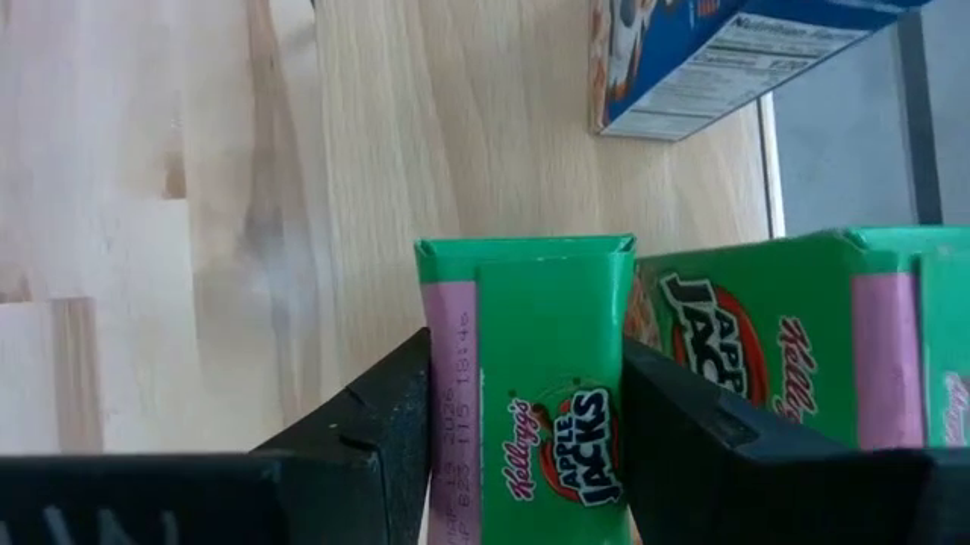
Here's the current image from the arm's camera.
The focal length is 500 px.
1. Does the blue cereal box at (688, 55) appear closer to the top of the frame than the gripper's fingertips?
Yes.
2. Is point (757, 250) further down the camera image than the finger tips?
No.
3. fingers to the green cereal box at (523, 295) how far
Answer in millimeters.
~30 millimeters.
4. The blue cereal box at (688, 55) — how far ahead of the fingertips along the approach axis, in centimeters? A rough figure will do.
~6 centimeters.
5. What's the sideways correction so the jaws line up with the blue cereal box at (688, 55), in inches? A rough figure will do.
Right: 2 inches.
